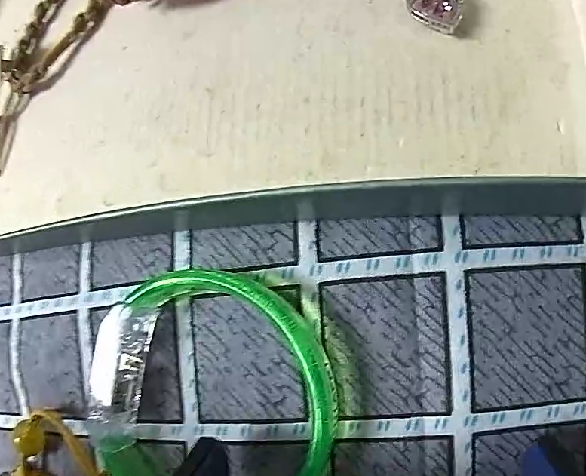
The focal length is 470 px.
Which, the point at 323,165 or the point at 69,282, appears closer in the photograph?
the point at 323,165

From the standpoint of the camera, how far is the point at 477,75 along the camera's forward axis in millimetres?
114

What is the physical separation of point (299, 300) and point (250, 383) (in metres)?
0.026

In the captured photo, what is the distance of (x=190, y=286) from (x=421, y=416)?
69mm

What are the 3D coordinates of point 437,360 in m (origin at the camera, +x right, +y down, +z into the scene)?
(0.035, 0.029, 0.106)

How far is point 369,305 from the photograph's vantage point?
0.371 ft

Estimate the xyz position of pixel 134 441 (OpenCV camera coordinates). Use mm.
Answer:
(-50, 59, 126)

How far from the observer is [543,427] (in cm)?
9.6

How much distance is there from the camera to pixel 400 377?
0.108m

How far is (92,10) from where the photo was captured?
6.13 inches

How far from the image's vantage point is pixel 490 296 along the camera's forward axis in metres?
0.105

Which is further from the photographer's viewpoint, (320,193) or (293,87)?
(293,87)

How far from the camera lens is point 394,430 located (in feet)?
0.348

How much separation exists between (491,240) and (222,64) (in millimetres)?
93

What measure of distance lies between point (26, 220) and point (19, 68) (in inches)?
2.68

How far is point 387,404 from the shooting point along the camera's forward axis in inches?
4.24
